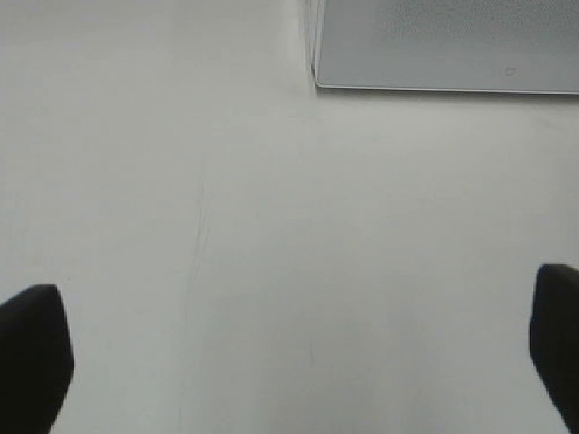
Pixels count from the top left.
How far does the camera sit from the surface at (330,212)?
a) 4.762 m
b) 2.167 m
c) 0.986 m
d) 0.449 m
d

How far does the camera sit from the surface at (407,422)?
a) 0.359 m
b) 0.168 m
a

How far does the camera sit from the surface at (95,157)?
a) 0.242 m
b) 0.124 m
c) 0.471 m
c

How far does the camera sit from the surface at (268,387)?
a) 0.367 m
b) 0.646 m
a

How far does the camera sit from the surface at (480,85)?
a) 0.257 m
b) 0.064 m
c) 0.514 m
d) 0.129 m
c

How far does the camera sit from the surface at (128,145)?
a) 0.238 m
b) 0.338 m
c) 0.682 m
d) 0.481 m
d

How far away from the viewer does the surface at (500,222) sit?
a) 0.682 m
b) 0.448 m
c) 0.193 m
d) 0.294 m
b

